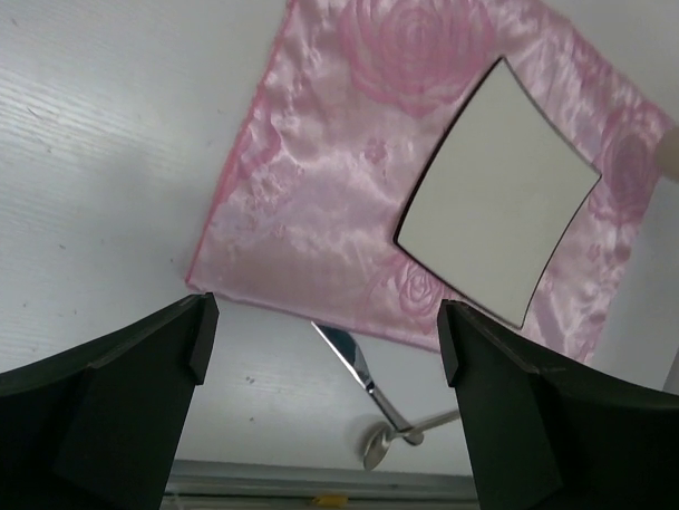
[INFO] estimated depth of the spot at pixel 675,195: 625 millimeters
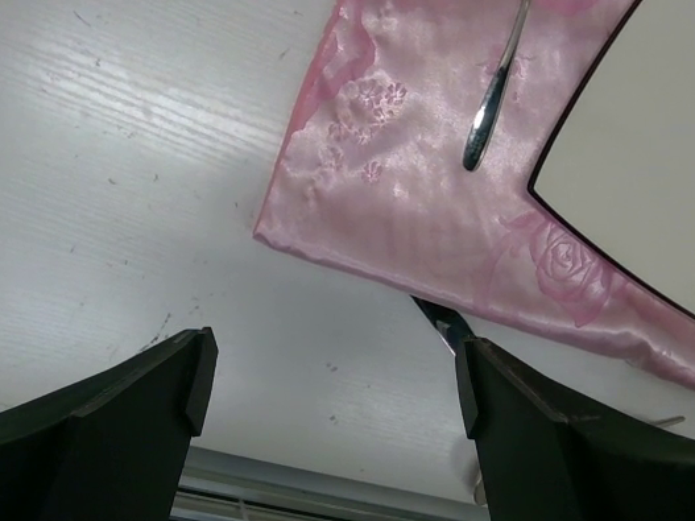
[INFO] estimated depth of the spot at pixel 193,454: 363 millimeters
